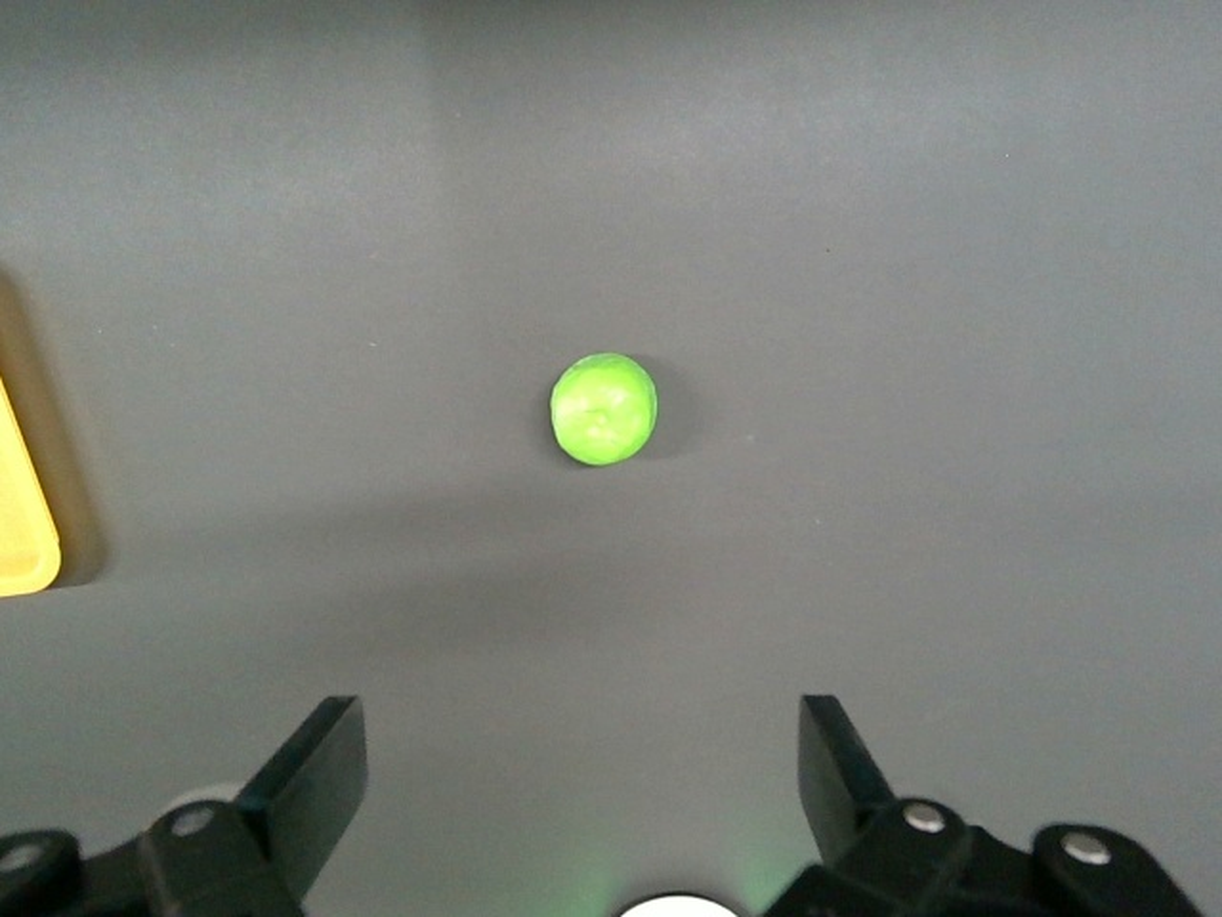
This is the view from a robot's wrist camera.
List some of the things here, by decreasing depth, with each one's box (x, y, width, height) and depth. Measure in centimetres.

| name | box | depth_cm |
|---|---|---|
| yellow plastic tray | [0, 380, 61, 216] | 59.1 |
| green ball | [550, 353, 107, 113] | 48.5 |

